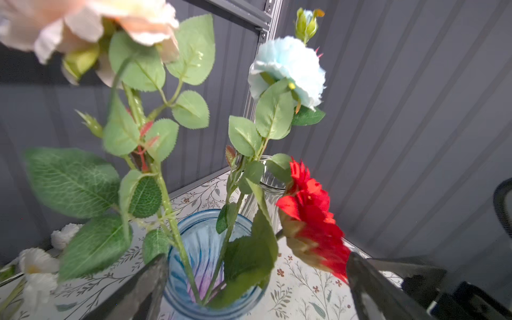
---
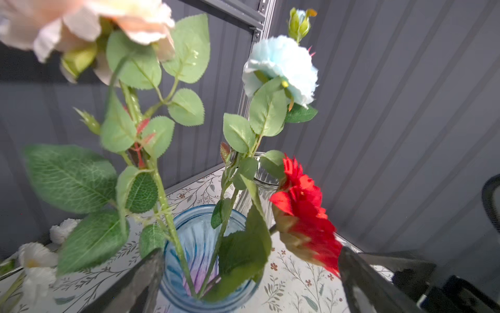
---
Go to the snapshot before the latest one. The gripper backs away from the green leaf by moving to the right.
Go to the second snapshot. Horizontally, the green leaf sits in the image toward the left.
